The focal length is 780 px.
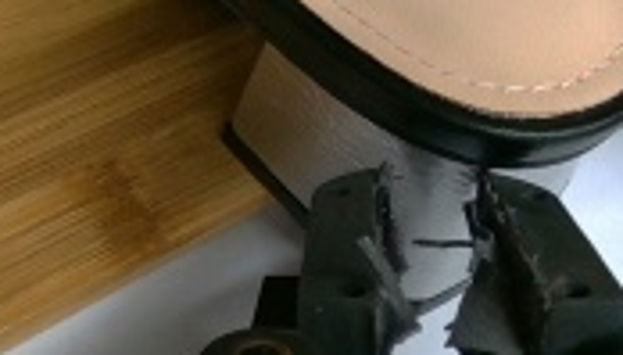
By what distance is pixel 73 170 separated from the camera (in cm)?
14.1

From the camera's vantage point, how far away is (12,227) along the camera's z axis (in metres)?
0.13

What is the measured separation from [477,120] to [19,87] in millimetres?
96

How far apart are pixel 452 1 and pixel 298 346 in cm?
4.2

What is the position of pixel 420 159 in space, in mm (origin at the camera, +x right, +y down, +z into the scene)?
(13, -2, 95)

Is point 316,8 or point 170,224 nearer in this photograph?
point 316,8

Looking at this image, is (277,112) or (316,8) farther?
(277,112)

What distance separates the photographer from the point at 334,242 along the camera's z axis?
84 mm

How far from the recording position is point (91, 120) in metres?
0.15

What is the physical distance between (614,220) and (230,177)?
82mm

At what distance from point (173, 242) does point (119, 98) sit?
3.3cm

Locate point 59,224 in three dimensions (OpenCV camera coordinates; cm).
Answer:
(-4.3, 0.8, 13.5)

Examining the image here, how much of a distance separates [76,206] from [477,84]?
0.08 meters

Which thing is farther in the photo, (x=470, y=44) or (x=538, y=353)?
(x=470, y=44)

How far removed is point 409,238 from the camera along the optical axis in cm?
10.5

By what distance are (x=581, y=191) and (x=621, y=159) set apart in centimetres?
1.4

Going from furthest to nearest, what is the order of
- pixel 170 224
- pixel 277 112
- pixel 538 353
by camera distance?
pixel 170 224, pixel 277 112, pixel 538 353

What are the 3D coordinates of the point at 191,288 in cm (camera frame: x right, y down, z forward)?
(-2.2, 2.0, 14.2)

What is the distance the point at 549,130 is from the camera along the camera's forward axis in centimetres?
9.2

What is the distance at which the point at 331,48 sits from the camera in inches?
3.34

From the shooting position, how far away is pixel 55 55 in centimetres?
15.6

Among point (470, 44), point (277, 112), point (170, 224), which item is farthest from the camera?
point (170, 224)

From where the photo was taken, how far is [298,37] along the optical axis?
0.09 meters
